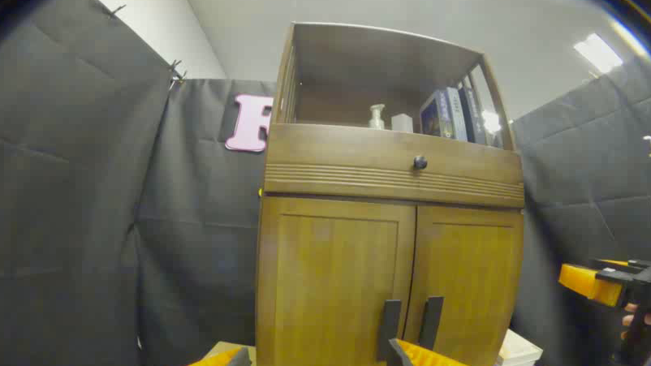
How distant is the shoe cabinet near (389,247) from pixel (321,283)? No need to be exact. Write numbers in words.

fifteen centimetres

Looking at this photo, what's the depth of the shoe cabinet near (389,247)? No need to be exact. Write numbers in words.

forty-eight centimetres

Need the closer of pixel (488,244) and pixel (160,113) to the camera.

pixel (488,244)

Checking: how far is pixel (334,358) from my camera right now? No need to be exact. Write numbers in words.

forty-two centimetres

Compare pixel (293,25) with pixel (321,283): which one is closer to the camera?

pixel (321,283)

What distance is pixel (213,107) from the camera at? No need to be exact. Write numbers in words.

one hundred fifteen centimetres

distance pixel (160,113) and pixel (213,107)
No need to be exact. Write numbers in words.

thirty centimetres

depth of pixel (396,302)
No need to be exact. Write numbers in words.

forty-four centimetres

